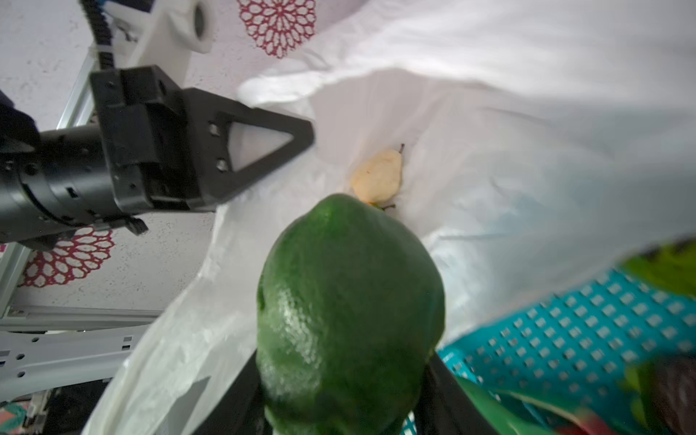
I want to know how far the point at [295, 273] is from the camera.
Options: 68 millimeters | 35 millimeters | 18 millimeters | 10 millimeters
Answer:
68 millimeters
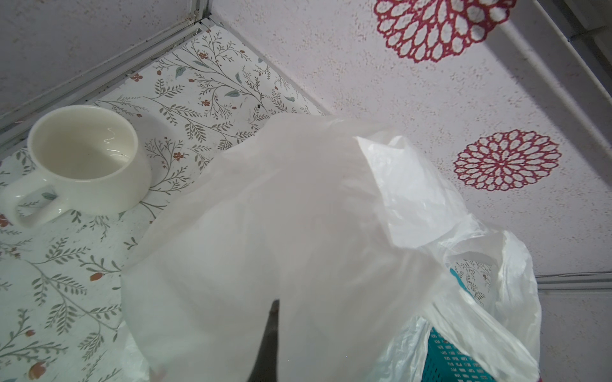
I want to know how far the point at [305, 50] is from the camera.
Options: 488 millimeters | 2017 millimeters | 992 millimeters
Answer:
488 millimeters
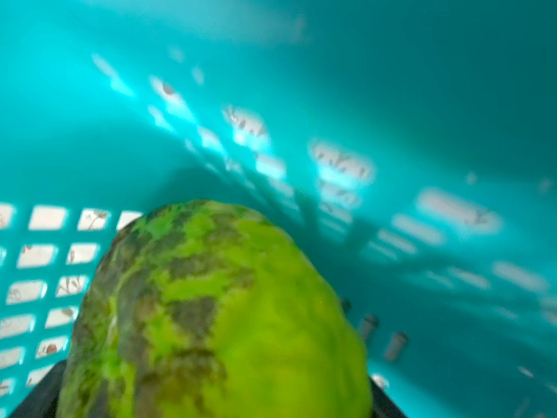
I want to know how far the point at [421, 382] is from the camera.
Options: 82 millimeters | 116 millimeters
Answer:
116 millimeters
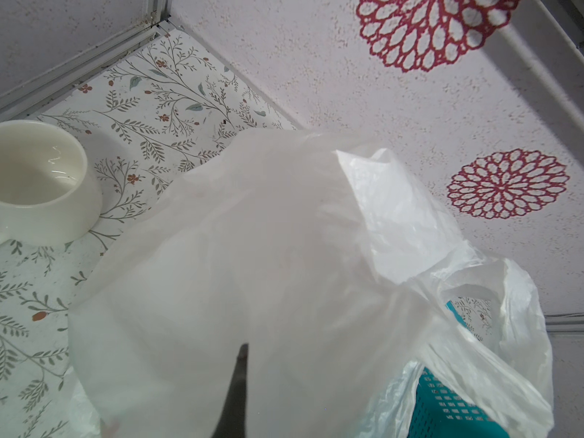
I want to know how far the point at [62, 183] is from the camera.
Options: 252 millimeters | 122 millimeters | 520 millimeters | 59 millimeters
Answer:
252 millimeters
